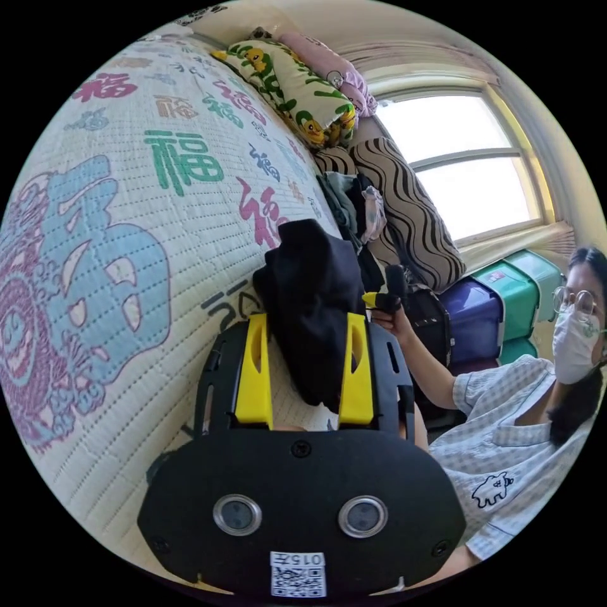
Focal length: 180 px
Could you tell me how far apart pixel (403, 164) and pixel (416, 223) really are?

About 44.6cm.

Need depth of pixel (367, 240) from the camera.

I'd say 87.4cm.

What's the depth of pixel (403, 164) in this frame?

Pixel (403, 164) sits about 86.9cm away.

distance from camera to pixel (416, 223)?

That's 97.7cm.

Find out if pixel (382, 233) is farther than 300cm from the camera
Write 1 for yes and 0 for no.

0

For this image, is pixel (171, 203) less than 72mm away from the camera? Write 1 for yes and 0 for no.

0

